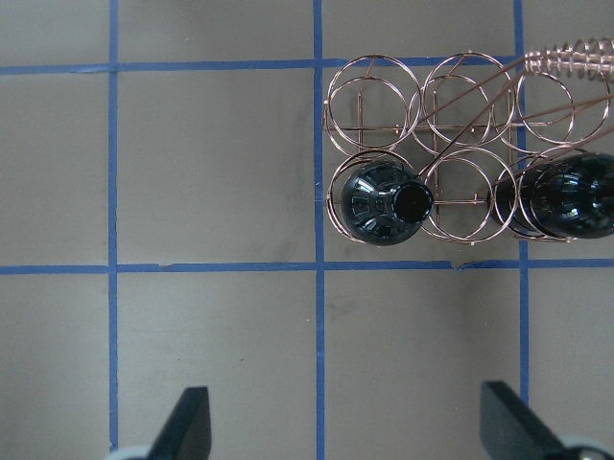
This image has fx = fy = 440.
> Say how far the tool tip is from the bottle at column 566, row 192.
29.0 centimetres.
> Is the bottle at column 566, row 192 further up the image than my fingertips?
Yes.
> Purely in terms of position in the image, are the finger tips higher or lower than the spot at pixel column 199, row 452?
Higher.
